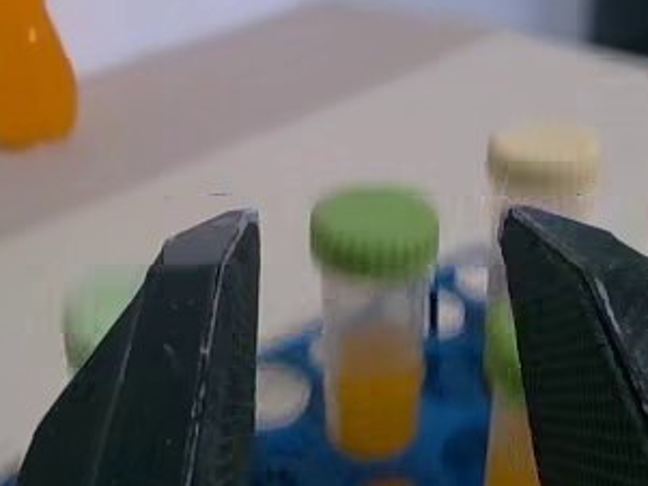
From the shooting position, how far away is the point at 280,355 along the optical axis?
292 millimetres

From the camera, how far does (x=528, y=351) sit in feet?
0.308

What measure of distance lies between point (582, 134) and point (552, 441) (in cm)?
19.0

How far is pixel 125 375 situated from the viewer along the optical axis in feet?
0.229

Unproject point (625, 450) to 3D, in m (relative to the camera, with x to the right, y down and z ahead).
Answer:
(0.023, 0.016, 0.068)

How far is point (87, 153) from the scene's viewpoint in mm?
550

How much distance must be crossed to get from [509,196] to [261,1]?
0.575 m

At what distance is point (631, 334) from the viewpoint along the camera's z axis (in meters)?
0.072

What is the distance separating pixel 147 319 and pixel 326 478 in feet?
0.606

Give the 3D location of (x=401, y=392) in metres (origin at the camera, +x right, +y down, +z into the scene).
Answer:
(0.022, 0.042, 0.248)

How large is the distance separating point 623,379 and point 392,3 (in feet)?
2.870

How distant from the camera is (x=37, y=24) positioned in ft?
1.742

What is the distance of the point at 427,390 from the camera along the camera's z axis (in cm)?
27.8

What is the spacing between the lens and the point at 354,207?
0.225m

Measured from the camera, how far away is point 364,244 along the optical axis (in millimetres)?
213

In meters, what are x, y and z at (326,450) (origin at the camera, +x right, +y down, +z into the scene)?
(0.000, 0.060, 0.256)
